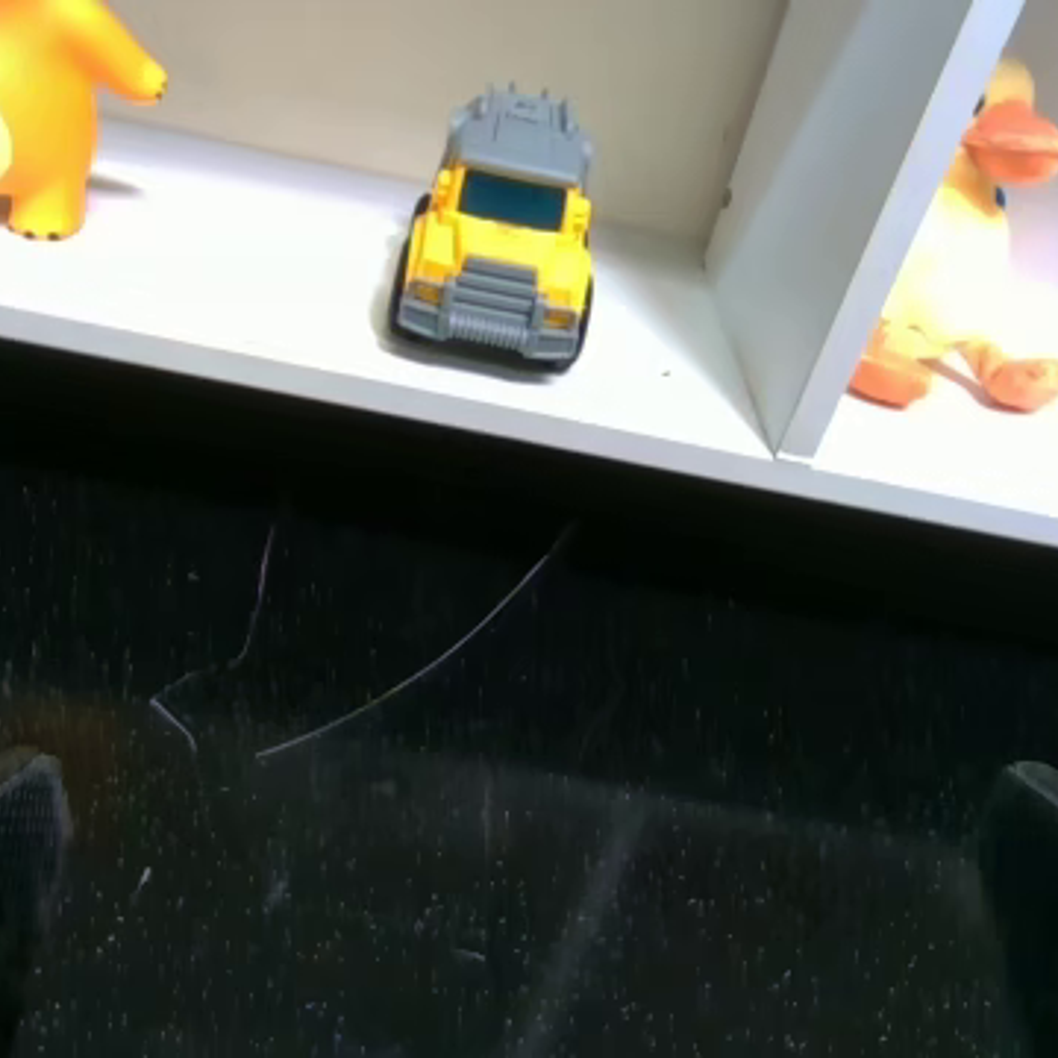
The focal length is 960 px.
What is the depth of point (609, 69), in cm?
41.0
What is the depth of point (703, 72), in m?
0.407
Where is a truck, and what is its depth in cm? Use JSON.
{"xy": [492, 227], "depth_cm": 28.2}
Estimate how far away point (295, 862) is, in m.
0.263
